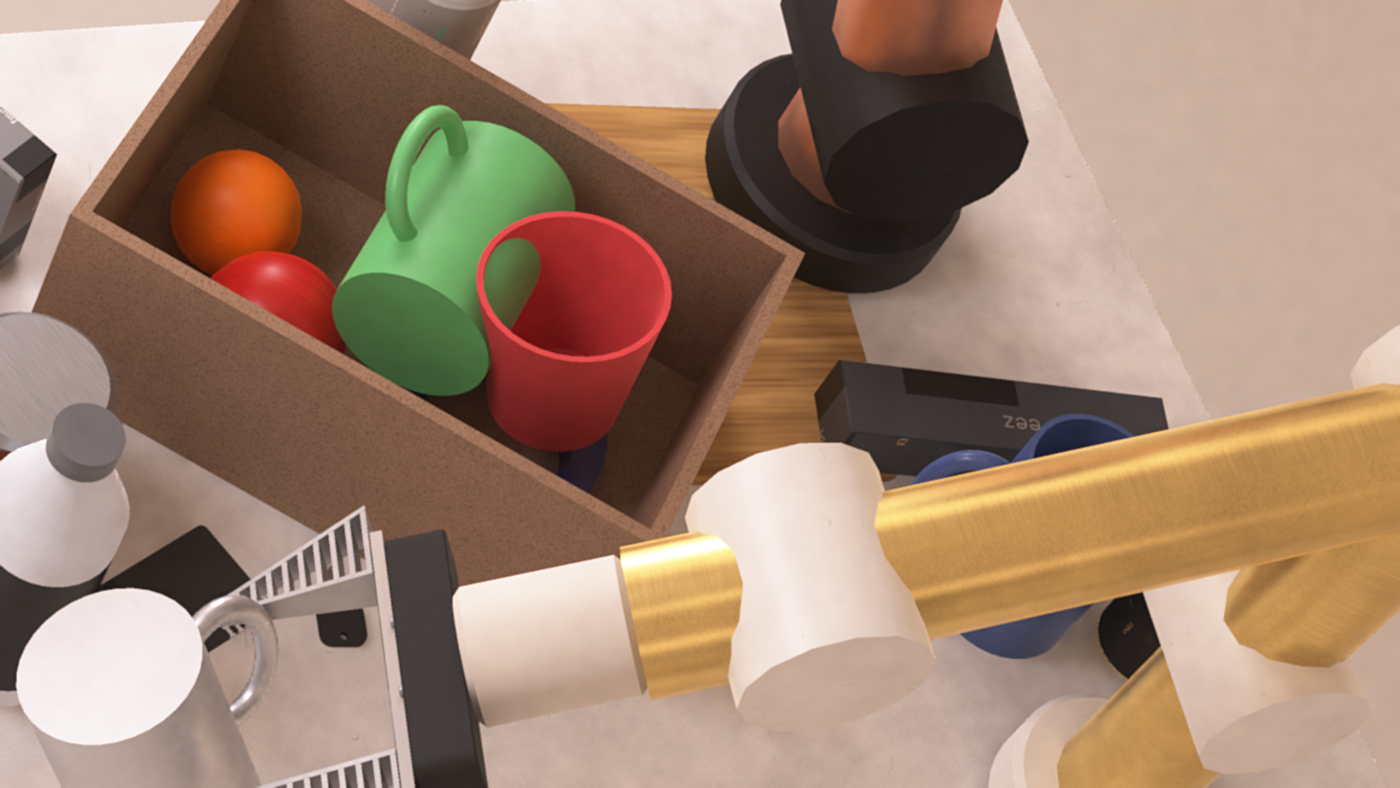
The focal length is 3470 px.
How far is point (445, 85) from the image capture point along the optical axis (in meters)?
1.67

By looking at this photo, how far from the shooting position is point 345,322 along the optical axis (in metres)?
1.61

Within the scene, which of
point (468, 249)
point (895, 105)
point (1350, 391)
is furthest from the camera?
point (895, 105)

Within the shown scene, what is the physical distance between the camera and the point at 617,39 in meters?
1.88

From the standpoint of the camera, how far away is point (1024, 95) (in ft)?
6.46

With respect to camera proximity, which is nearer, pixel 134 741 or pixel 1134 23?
pixel 134 741

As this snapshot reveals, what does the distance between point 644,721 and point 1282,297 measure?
1.55 metres

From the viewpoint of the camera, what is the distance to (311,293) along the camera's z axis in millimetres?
1612

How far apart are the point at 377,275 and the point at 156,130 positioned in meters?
0.12

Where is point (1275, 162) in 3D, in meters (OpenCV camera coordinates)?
(0.525, -0.211, 3.164)

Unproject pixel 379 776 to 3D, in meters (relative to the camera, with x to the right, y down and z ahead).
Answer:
(-0.123, 0.147, 1.330)

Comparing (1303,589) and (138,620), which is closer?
(138,620)

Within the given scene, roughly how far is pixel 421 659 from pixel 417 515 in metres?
0.24

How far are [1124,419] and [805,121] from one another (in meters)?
0.23

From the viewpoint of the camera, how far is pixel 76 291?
5.140ft

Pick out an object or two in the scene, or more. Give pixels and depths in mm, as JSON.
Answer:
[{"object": "mug", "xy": [441, 248], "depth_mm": 1588}]

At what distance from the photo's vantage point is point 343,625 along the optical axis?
5.273ft

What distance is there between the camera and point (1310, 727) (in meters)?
1.55
